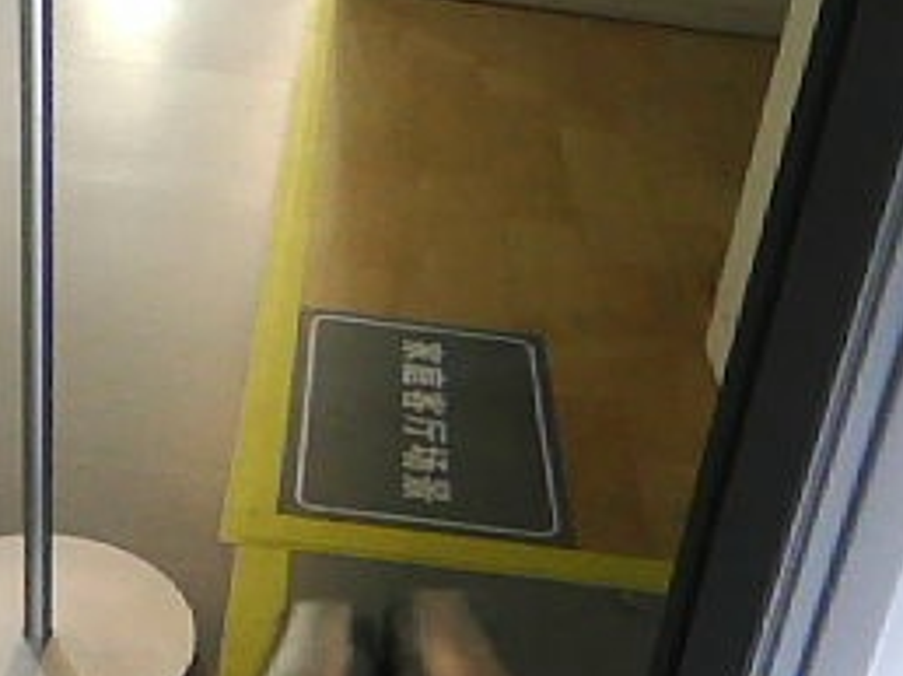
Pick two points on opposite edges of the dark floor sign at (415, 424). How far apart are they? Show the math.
Physical size ≈ 30.0 cm
Endpoints: (295, 410), (556, 441)
Size in the image = sqrt((556 - 295)^2 + (441 - 410)^2) = 263 px
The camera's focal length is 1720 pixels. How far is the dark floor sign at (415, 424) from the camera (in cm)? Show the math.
Depth = focal length * physical size / size in the image = 1720 * 30.0 / 263 = 196.2 cm
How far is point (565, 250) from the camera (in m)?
2.441
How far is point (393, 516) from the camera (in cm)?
179.5
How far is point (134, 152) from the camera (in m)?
2.562
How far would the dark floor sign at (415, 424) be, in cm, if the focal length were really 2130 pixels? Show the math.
Depth = focal length * physical size / size in the image = 2130 * 30.0 / 263 = 243.0 cm
